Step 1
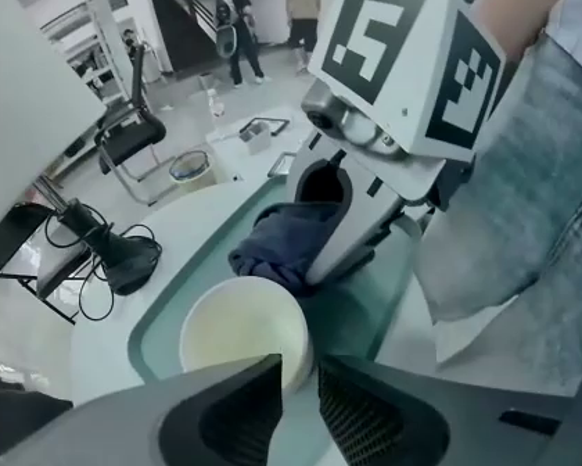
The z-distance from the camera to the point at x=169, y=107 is 10 feet.
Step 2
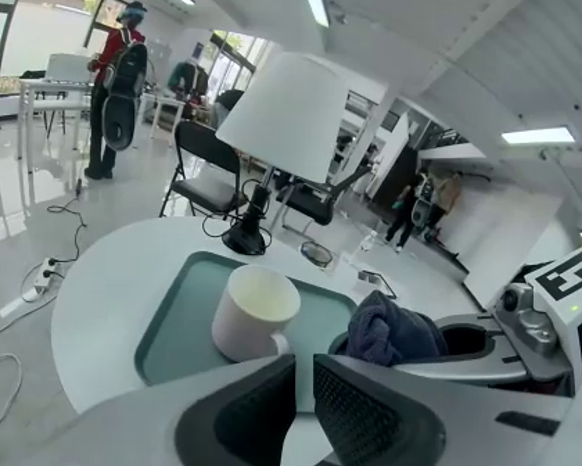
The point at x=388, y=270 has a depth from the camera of 9 feet.
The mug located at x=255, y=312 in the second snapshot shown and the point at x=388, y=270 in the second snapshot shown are 9 feet apart.
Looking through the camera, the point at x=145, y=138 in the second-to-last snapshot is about 4 feet away.
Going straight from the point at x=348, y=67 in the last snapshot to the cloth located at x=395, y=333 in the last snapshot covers 16 feet.
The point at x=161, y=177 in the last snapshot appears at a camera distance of 7 feet.
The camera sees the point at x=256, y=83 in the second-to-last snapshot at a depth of 10 feet.
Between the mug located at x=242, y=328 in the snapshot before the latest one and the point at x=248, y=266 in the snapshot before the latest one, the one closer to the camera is the mug located at x=242, y=328 in the snapshot before the latest one.
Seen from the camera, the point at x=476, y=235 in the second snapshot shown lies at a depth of 12 feet.
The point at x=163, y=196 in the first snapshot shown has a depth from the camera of 5 feet.
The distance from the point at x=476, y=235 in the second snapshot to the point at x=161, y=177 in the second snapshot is 19 feet.
